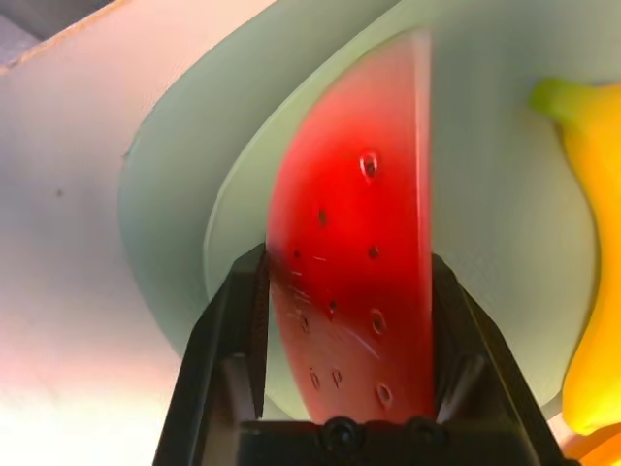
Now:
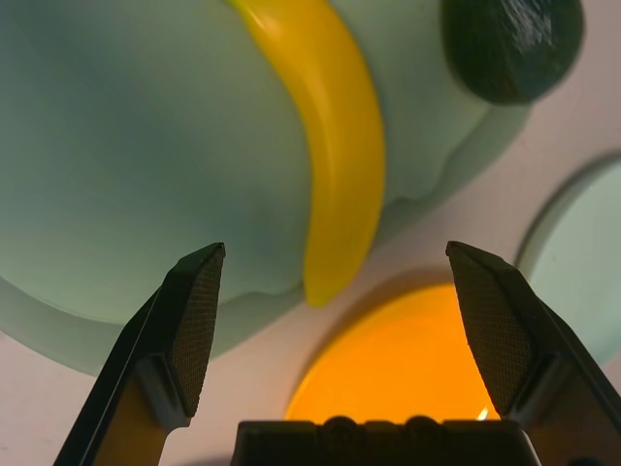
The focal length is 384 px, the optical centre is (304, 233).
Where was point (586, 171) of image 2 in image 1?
out of view
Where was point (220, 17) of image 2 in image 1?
[536, 126]
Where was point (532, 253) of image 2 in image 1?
out of view
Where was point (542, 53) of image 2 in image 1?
out of view
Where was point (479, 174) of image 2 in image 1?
out of view
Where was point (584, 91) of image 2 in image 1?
out of view
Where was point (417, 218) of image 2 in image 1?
out of view
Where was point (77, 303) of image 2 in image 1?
hidden
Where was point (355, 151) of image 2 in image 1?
out of view
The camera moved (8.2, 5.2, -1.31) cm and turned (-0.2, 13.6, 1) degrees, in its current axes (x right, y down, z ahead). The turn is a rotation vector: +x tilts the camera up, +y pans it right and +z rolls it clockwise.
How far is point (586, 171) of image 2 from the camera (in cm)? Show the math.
Match in image 1: out of view, so can't triangulate
Estimated depth: about 28.8 cm
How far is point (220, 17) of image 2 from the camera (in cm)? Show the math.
Match in image 1: (536, 126)
Lens distortion: small
Corrected for the turn = (536, 126) rotated by (0.2, -13.6, -1) degrees = (424, 133)
Disparity in x = 424 - 220 = 204 px
Pixels from centre = 424 - 304 = 120 px
Depth = (focal length * move right - pixels from centre * move ahead) / disparity = (384 * 8.2 - 120 * (-1.31)) / 204 = (3148.8 - (-157.2)) / 204 = 3306 / 204 = 16.2 cm
